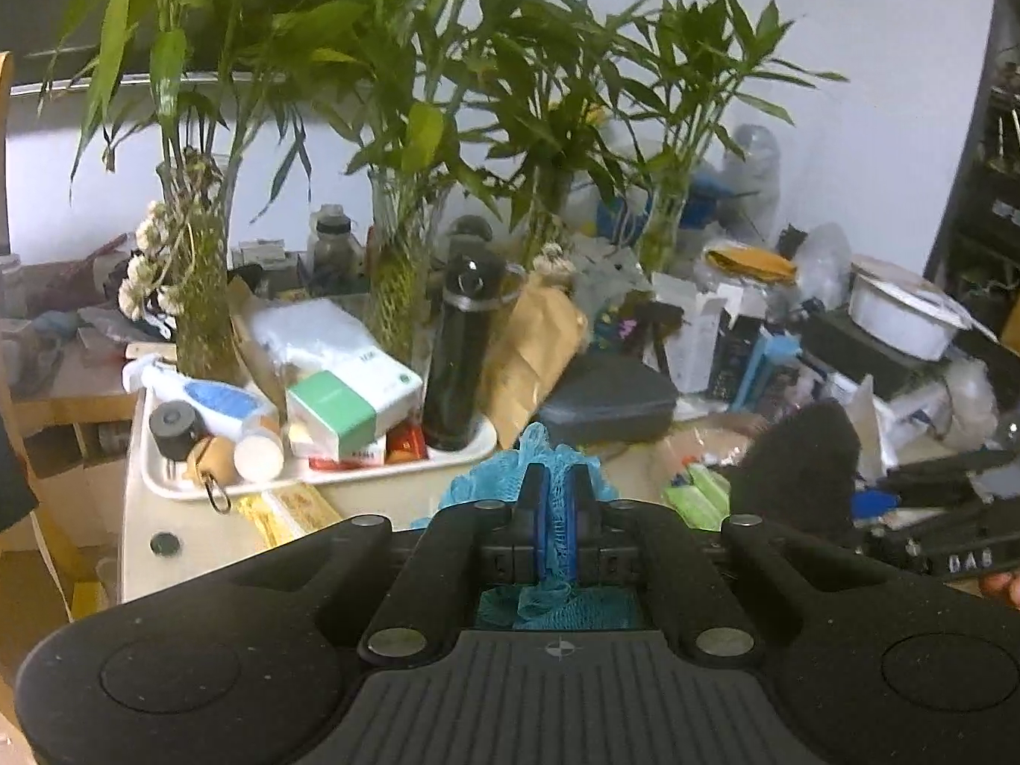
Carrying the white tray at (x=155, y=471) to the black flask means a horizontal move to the right in the frame.
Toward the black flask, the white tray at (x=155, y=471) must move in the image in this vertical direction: up.
